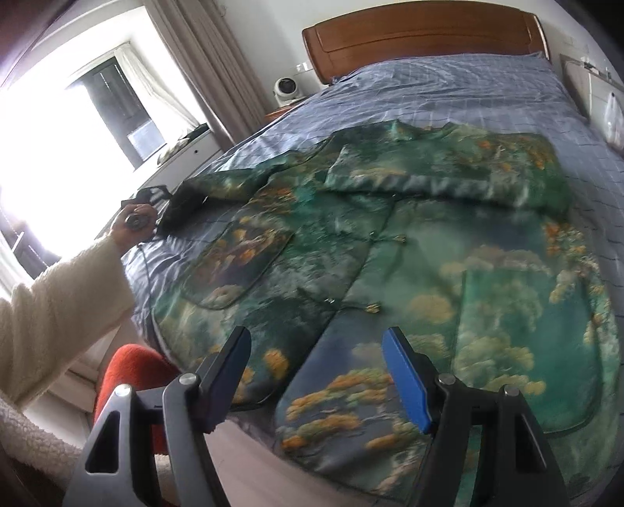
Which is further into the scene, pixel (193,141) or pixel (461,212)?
pixel (193,141)

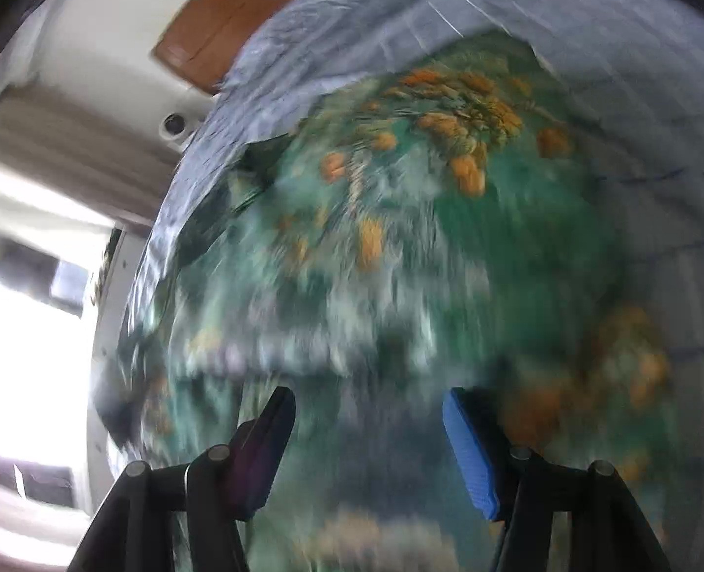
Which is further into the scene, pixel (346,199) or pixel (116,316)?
pixel (116,316)

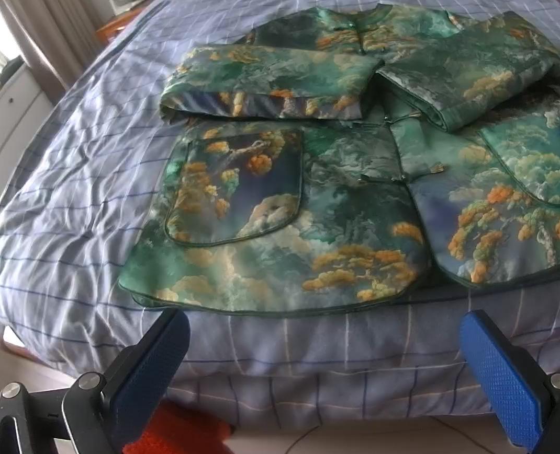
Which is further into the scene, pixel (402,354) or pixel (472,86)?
pixel (472,86)

